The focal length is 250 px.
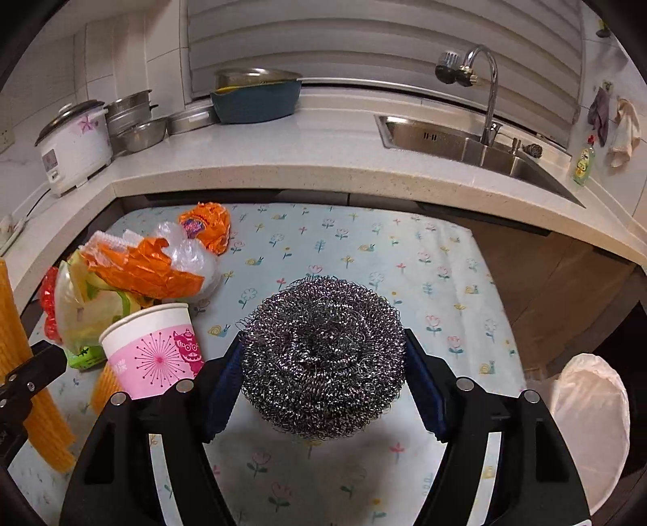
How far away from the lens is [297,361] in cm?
9.7

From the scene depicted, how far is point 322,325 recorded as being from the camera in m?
0.103

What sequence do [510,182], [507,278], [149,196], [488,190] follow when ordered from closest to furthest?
[488,190] < [510,182] < [149,196] < [507,278]

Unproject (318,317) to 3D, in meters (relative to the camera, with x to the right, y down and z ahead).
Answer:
(-0.003, 0.019, 0.106)

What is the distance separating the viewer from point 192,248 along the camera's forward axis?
0.668 feet

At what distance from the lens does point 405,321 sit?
0.226m

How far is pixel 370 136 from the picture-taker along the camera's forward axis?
1.512 feet

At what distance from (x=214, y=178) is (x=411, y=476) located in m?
0.446

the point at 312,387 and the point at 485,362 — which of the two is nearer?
the point at 312,387

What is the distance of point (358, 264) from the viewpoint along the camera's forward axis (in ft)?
0.929

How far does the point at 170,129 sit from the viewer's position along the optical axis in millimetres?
584

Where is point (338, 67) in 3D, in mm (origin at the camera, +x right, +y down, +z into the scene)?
(47, -712, 659)

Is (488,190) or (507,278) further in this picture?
(507,278)

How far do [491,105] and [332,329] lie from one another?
859 mm

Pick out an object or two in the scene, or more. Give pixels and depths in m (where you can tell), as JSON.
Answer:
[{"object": "pink paper cup", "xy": [156, 348], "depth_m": 0.146}, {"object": "floral tablecloth", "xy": [364, 251], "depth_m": 0.299}, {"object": "blue basin", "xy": [255, 101], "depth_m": 0.523}, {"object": "white bin bag", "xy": [590, 421]}, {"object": "steel wool scourer", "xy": [324, 356], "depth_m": 0.097}, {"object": "counter", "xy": [324, 162], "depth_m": 0.340}]

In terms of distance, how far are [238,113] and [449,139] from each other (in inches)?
25.86

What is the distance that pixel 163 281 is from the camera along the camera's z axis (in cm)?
15.6

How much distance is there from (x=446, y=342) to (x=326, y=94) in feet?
2.759
